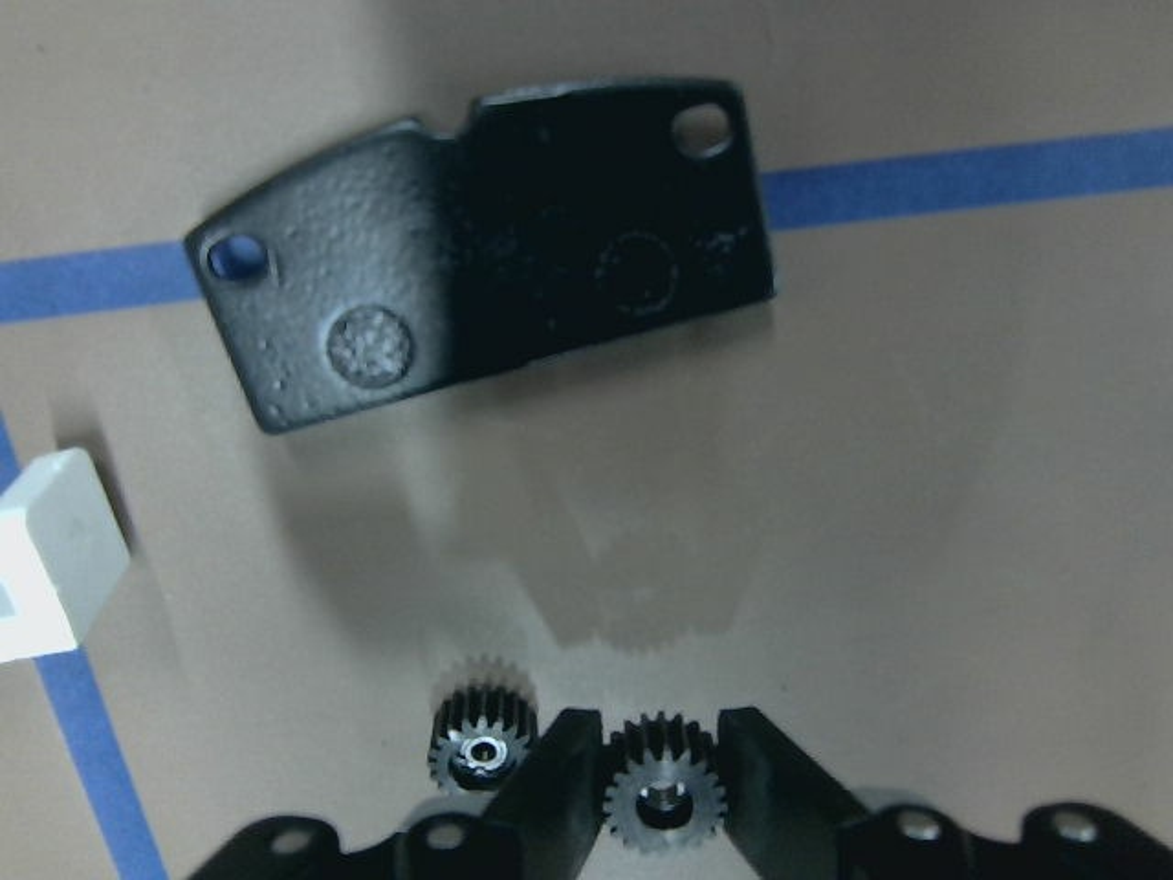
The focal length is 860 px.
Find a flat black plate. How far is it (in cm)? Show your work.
Position in the image: (486, 239)
Edge pixels: (211, 313), (754, 163)
Size in pixels = sqrt((754 - 211)^2 + (313 - 163)^2) = 563 px
True size: about 9.1 cm
Depth = focal length * true size / size in pixels = 860 * 9.1 / 563 = 13.9 cm
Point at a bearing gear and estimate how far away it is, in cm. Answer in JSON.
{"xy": [660, 802], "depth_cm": 14.5}
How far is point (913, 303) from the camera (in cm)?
15.5
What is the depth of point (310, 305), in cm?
14.0
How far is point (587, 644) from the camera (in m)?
0.179
